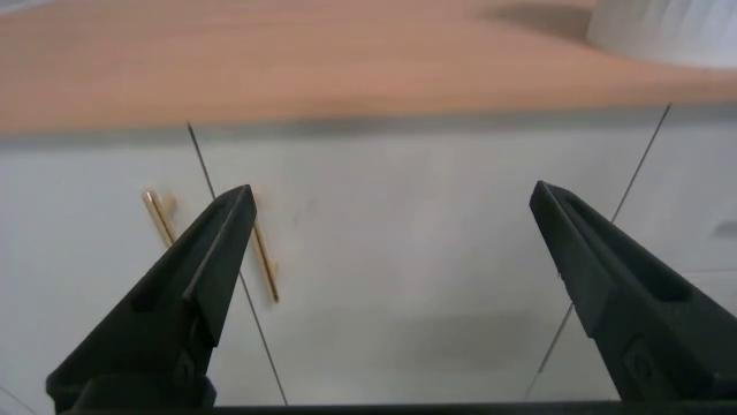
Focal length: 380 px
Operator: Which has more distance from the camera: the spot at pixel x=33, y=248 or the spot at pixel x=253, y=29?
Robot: spot at pixel x=253, y=29
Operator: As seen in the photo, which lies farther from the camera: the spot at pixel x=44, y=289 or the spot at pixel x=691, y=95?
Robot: spot at pixel x=44, y=289
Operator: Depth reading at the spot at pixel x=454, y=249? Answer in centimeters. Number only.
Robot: 39.2
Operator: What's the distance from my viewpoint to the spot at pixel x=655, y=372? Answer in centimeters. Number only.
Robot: 7.4
